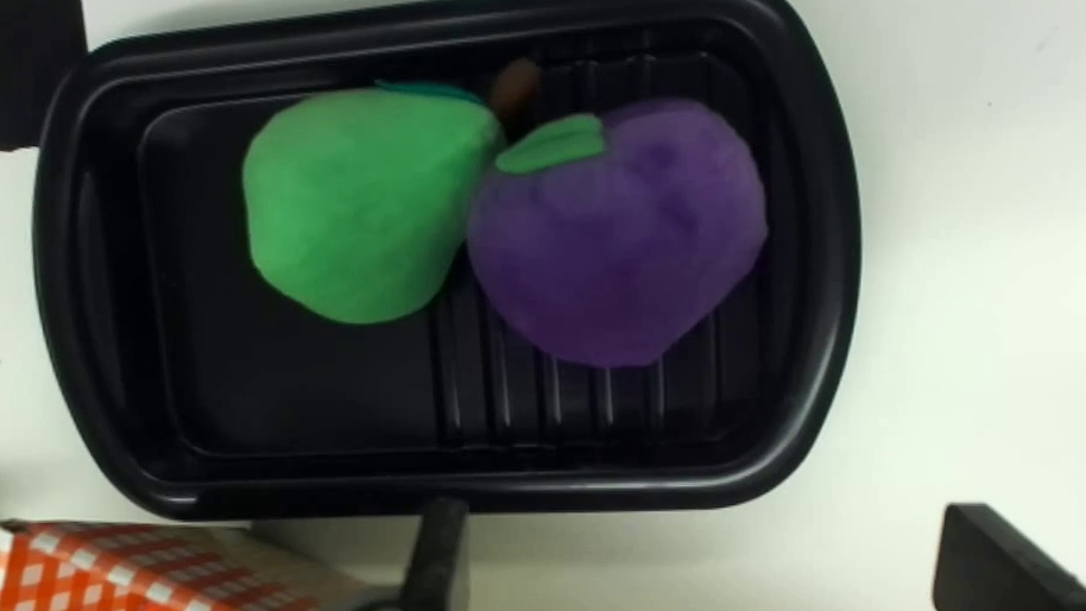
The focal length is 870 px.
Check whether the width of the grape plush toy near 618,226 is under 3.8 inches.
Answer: Yep.
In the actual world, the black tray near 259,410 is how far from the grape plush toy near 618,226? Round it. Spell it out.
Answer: Six inches.
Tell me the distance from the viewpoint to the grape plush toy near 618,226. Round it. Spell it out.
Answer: Eight inches.
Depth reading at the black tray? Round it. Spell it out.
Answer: Twelve inches.
